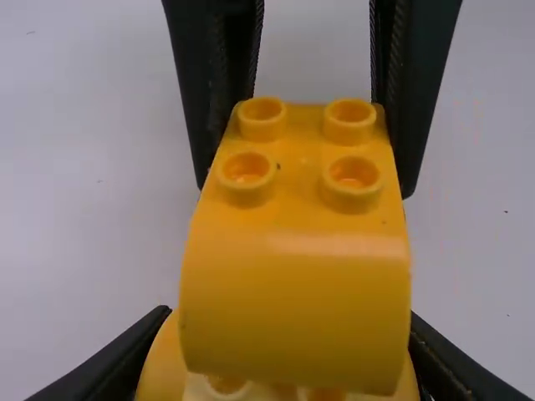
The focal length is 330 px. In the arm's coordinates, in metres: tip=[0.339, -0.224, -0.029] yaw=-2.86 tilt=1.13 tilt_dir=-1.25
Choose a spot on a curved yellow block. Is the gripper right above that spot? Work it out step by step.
Curved yellow block: pixel (295, 300)
Spot straight below the gripper: (276, 321)
Error right in the image ≈ 0.007 m
Error up in the image ≈ -0.015 m (measured in the arm's xy plane; from this camera angle, the point appears above the landing spot)
Image right, in the arm's axes = (cos(yaw), sin(yaw)) = (cos(-2.86), sin(-2.86)) = (-0.961, -0.278)
Image up, in the arm's axes = (-sin(yaw), cos(yaw)) = (0.278, -0.961)
Move = error right × image right + error up × image up = 0.007 × (-0.961, -0.278) + (-0.015) × (0.278, -0.961) = (-0.011, 0.012) m
Goal = tip + move = (0.339, -0.224) + (-0.011, 0.012) = (0.328, -0.212) m
Distance to move = √((-0.011)² + 0.012²) = 0.016 m
Lined up (within 0.02 m)? 0.016 < 0.02, so yes
